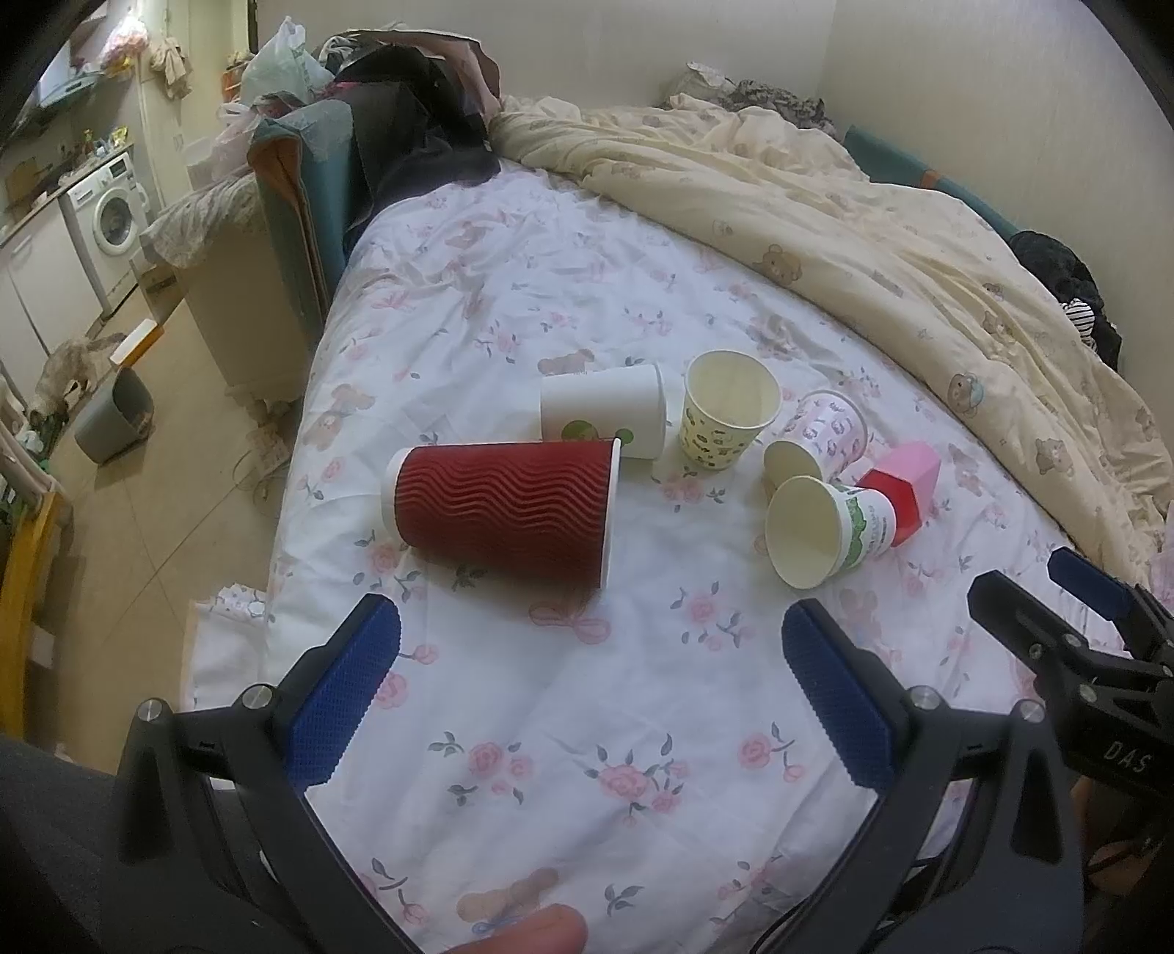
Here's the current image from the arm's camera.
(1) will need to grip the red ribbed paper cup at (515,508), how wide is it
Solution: approx. 6.7 cm
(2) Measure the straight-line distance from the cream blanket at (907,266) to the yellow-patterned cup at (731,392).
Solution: approx. 51.7 cm
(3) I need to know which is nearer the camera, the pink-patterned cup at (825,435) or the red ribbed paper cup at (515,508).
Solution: the red ribbed paper cup
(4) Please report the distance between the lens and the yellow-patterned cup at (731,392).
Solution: approx. 29.8 cm
